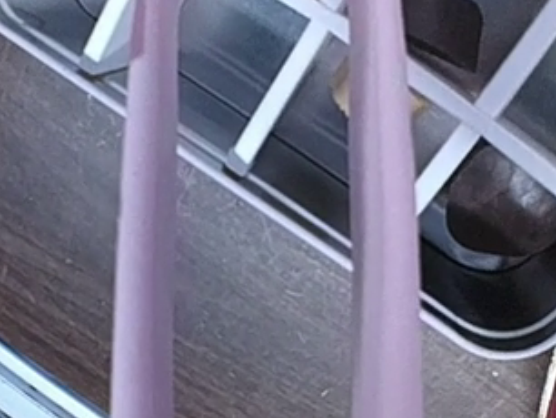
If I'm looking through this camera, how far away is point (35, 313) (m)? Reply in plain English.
Along the camera's viewing axis, point (35, 313) is 0.247 m out.

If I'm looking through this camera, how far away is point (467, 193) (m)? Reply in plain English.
Along the camera's viewing axis, point (467, 193) is 0.166 m out.

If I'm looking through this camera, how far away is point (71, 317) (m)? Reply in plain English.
Along the camera's viewing axis, point (71, 317) is 0.243 m out.

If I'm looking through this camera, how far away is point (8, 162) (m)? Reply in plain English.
Along the camera's viewing axis, point (8, 162) is 0.226 m out.

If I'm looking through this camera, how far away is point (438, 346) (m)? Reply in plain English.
Along the camera's viewing axis, point (438, 346) is 0.207 m out.

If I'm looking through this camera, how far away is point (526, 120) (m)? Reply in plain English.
Along the camera's viewing axis, point (526, 120) is 0.173 m out.

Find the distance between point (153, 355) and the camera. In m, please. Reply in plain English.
The camera is separated from point (153, 355) by 0.072 m.

